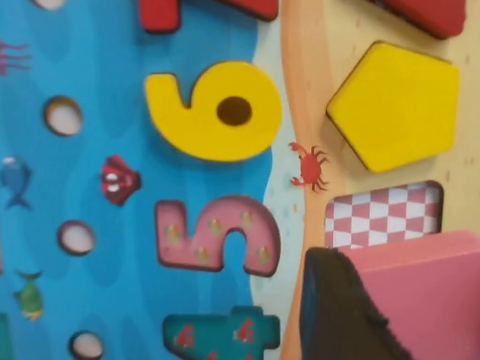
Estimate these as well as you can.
How wide does the hand have to open to take the yellow pentagon located at [392, 109]?
=> 3.4cm.
Tell me which of the red fish located at [245, 334] and the yellow pentagon located at [392, 109] sits nearer to the lens.
=> The yellow pentagon.
The red fish located at [245, 334] to the yellow pentagon located at [392, 109], how far?
=> 8.6cm.
